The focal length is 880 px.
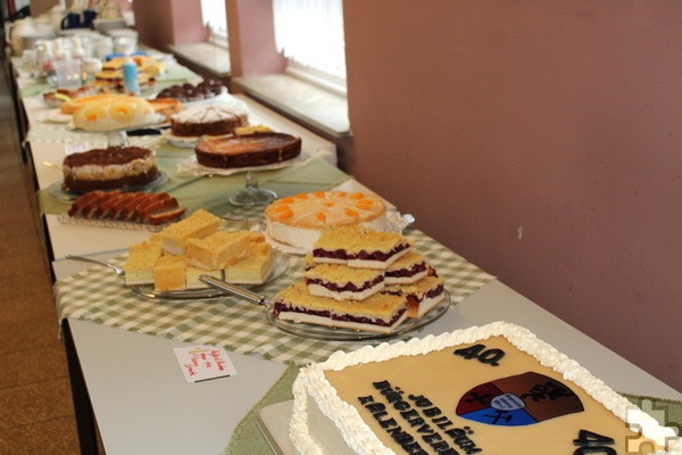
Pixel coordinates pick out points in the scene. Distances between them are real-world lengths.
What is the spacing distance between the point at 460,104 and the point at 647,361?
83cm

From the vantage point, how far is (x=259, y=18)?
3.93 m

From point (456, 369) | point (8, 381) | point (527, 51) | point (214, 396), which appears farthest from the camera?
point (8, 381)

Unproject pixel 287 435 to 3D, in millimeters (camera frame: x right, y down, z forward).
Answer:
(-64, 245, 1042)

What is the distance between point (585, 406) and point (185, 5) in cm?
465

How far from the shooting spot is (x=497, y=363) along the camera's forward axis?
1.02 metres

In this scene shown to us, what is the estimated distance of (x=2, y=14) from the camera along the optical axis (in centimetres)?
1068

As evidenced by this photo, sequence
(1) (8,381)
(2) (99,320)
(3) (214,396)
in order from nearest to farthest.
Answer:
(3) (214,396), (2) (99,320), (1) (8,381)

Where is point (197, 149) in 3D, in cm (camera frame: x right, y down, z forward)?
(-36, -19, 219)

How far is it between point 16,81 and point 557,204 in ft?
10.5

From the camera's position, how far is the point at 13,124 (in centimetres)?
690

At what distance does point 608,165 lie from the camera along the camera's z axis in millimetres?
1734

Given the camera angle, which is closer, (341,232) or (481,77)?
(341,232)

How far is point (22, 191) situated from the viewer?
496cm

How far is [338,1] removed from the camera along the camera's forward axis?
3287mm

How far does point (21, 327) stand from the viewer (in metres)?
3.16

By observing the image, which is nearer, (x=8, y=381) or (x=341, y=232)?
(x=341, y=232)

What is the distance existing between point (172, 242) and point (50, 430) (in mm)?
1054

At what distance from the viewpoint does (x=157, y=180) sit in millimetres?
2371

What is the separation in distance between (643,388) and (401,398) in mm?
482

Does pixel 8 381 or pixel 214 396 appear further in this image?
pixel 8 381

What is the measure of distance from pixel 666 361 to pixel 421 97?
41.9 inches

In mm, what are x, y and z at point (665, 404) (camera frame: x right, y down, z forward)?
(442, 241, 1199)
